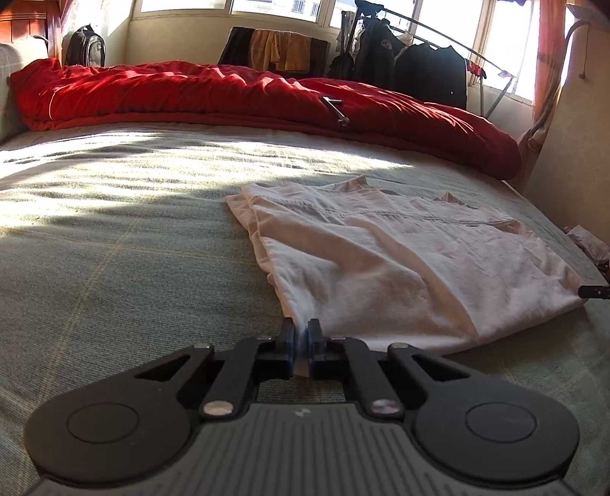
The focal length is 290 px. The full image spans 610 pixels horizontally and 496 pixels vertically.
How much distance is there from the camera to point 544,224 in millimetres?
569

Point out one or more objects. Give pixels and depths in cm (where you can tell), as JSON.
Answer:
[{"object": "clothes rack", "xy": [438, 34]}, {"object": "red quilt", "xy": [236, 95], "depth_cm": 58.7}, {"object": "green checked bedspread", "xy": [126, 260], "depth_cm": 19.1}, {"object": "pale pink garment", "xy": [400, 260], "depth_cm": 23.3}, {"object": "backpack", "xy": [86, 46]}]

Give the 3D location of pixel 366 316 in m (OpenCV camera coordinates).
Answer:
(0.042, 0.038, 0.180)

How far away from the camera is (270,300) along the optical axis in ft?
0.630

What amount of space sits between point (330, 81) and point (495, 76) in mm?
2052

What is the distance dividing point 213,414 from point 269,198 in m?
0.237

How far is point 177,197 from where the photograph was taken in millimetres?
287

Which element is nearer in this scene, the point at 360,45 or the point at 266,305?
the point at 266,305

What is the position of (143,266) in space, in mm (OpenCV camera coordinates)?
(-118, 6, 190)

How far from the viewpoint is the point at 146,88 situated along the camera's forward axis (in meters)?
0.528

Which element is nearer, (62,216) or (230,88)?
(62,216)

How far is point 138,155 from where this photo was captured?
37.3 cm

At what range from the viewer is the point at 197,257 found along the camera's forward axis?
212mm

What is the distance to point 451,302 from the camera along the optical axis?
0.197 m

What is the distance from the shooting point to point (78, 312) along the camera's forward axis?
14.2 centimetres

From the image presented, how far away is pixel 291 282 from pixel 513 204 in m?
0.732

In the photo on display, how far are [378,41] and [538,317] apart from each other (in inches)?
61.30

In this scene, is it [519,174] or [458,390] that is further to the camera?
[519,174]
